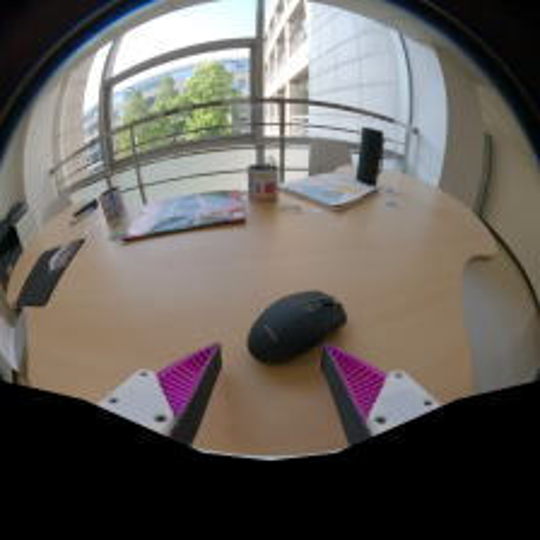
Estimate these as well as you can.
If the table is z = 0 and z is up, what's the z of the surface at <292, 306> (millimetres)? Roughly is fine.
It's 37 mm up.

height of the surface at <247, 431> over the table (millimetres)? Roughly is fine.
It's 0 mm up.

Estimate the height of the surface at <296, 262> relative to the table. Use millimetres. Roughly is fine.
It's 0 mm up.

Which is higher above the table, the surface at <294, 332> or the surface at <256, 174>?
The surface at <256, 174> is higher.

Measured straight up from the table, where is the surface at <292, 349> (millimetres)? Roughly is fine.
It's 25 mm up.

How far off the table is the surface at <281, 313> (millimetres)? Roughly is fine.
Its height is 37 mm.

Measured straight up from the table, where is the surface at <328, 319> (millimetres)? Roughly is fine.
It's 28 mm up.

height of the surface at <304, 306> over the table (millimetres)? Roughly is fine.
It's 36 mm up.

